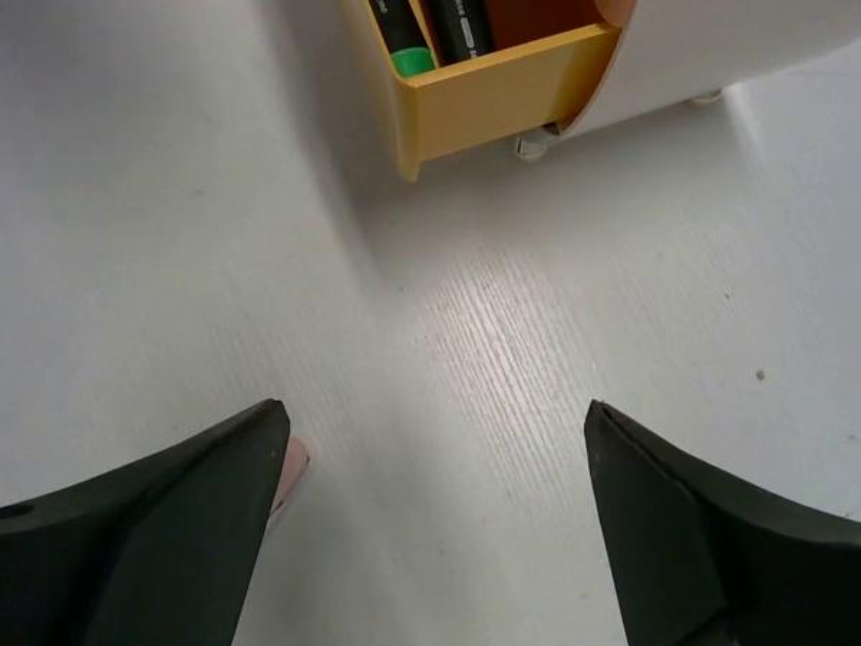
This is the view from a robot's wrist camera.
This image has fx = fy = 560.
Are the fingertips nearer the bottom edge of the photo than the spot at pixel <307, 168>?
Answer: Yes.
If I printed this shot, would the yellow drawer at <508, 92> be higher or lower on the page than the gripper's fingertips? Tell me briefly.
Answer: In the shot, the yellow drawer at <508, 92> appears higher than the gripper's fingertips.
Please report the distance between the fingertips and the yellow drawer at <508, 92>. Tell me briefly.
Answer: The yellow drawer at <508, 92> is located 13.4 centimeters from the end effector's fingertips.
